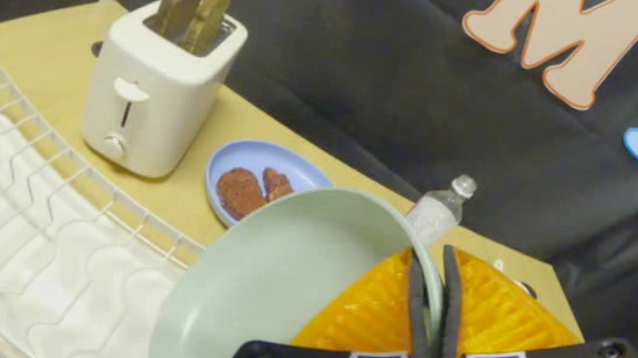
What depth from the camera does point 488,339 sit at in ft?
0.263

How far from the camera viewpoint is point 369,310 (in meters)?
0.106

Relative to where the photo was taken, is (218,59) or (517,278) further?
(517,278)

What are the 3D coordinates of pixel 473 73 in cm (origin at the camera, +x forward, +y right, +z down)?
(66.1, 29.3, -23.0)

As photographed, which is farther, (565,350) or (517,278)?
(517,278)

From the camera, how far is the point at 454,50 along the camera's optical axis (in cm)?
64.7

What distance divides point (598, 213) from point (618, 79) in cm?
37.2

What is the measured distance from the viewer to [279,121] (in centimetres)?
82.5

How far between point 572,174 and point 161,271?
2.633 ft

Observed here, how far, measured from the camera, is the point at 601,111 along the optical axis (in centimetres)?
62.3

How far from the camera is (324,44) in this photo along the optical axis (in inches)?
27.91

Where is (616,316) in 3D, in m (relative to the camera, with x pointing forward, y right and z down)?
(0.826, 0.814, 0.550)

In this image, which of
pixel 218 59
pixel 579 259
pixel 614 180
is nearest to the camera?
pixel 218 59

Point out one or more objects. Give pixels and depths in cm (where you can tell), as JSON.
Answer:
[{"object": "orange basket", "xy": [500, 319], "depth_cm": 8.8}, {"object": "pale green plate", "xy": [267, 295], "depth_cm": 22.3}, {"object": "wooden table", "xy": [57, 51]}, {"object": "white wire dish rack", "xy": [22, 214]}, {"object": "clear plastic bottle", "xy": [439, 208]}, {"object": "small blue plate", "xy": [255, 162], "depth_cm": 55.0}]

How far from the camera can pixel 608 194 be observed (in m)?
0.702

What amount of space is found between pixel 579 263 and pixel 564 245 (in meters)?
0.109

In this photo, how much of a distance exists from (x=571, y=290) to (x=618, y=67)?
70.6cm

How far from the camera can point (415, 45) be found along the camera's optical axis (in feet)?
2.177
